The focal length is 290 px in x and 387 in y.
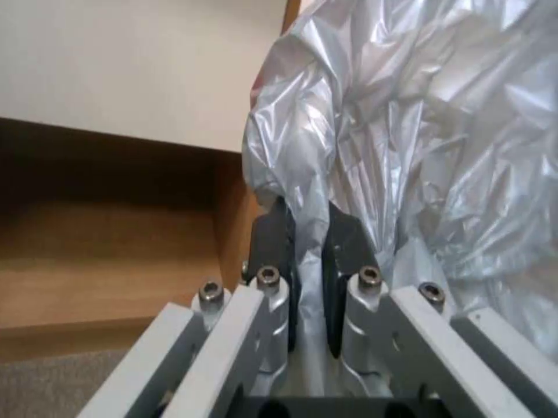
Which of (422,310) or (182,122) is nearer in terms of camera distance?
(422,310)

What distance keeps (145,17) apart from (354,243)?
0.220 metres

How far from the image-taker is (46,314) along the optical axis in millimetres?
375

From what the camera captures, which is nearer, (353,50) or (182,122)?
(353,50)

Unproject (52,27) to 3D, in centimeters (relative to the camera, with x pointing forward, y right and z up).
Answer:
(21.1, -17.1, 10.3)

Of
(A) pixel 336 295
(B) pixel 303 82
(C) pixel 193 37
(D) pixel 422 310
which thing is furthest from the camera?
(C) pixel 193 37

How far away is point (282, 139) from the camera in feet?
0.413

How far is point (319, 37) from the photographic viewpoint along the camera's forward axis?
0.126 metres

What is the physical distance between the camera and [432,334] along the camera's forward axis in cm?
7.0

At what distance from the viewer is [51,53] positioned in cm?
21.8

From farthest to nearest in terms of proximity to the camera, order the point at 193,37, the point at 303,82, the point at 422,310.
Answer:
the point at 193,37, the point at 303,82, the point at 422,310

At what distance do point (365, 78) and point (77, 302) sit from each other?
17.50 inches

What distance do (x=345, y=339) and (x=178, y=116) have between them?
23.2 centimetres

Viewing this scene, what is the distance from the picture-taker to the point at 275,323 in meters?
0.093

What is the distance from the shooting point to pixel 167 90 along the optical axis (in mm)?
256

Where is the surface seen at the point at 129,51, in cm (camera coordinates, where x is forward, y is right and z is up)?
(23.4, -12.4, 9.8)

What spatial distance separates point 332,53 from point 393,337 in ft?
0.306

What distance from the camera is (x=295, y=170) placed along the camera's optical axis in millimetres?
122

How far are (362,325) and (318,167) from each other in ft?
0.165

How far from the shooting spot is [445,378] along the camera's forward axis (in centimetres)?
6.4

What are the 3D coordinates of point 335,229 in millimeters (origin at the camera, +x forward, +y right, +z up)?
(113, 23, -6)

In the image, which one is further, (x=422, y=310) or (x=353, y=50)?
(x=353, y=50)

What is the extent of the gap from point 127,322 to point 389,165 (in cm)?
40.6
